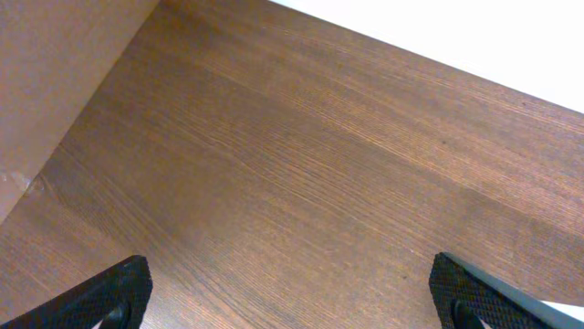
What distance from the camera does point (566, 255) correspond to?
32.8cm

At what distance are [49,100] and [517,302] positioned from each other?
541 mm

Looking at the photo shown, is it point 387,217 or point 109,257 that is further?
point 109,257

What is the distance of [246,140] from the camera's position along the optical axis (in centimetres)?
41.6

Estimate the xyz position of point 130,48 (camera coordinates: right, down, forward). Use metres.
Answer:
(-0.269, -0.193, 0.487)

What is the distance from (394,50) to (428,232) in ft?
0.833

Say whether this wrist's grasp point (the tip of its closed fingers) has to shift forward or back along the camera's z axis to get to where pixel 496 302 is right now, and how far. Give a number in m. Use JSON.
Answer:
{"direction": "back", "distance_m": 0.029}

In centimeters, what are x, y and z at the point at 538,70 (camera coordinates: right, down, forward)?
(30.7, -11.8, 36.6)

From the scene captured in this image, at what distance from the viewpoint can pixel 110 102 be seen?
464mm

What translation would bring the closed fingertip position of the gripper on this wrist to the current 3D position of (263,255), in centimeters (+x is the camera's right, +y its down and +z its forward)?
(-3.7, 7.9, 27.6)

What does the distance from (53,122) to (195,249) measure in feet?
0.954

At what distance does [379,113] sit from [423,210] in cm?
13.8

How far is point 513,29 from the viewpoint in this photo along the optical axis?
35.7 centimetres

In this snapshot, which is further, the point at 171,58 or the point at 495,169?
the point at 171,58

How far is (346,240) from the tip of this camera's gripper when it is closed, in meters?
0.282

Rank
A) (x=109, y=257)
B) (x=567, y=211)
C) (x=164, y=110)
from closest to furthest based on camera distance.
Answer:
(x=567, y=211) → (x=109, y=257) → (x=164, y=110)

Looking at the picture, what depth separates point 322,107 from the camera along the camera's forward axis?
41.4 centimetres

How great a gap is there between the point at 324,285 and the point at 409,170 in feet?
0.580

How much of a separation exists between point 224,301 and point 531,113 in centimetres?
45.2

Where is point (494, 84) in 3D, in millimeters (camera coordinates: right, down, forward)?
(266, -107, 389)

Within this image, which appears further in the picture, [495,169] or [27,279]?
[27,279]

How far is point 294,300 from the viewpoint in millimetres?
353

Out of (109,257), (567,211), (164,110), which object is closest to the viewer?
(567,211)

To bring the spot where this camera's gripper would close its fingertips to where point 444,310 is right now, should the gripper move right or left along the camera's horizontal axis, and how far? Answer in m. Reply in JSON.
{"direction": "right", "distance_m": 0.046}

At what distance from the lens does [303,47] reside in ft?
1.454

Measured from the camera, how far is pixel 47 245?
414mm

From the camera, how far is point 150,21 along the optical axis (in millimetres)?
497
